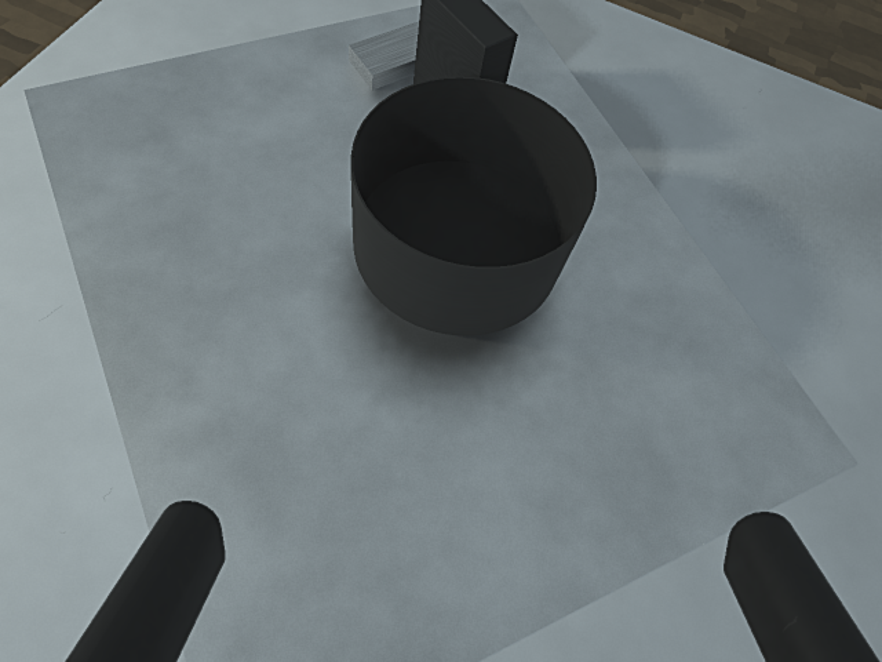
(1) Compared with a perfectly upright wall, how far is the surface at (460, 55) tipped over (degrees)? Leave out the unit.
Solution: 0
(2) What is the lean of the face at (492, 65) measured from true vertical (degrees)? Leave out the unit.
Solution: 0
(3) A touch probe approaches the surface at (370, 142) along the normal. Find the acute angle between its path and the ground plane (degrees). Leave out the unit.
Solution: 1
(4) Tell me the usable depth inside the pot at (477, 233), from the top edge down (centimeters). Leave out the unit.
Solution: 6.9
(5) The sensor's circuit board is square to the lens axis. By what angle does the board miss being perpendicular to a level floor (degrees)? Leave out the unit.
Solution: 61
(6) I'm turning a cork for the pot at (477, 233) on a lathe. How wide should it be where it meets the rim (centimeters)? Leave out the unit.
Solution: 13.1
